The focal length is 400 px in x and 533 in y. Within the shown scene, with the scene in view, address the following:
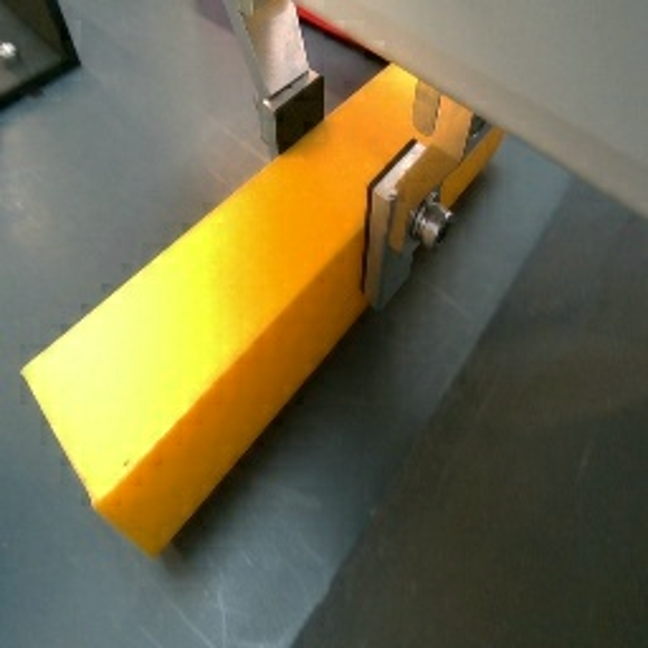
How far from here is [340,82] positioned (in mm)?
238

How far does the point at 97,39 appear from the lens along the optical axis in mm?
270

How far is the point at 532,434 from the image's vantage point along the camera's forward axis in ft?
0.446

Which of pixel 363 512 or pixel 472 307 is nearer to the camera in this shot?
pixel 363 512

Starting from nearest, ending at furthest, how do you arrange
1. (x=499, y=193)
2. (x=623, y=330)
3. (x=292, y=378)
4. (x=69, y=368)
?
(x=69, y=368), (x=292, y=378), (x=623, y=330), (x=499, y=193)

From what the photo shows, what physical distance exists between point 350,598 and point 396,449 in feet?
0.126

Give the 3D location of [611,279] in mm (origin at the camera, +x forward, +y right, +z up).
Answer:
(166, 125, 14)

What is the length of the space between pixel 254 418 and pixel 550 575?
9.5 cm

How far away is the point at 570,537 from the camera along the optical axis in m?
0.121

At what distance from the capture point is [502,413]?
5.49 inches

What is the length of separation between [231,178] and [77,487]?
124 millimetres

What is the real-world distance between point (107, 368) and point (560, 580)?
0.439ft

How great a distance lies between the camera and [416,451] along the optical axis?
0.134 meters

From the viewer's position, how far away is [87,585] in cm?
11.7

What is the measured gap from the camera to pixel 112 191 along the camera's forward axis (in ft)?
0.648

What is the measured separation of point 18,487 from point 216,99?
17.7 cm

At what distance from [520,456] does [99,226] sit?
192mm

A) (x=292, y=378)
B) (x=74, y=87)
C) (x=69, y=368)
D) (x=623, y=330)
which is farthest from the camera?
(x=74, y=87)

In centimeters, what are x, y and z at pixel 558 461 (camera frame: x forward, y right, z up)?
(13.1, 8.1, -3.5)

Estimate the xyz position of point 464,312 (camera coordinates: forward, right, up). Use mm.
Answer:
(160, 60, 3)

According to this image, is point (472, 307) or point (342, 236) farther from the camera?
point (472, 307)

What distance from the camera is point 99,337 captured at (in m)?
0.099

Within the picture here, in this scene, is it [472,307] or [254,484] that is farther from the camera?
[472,307]
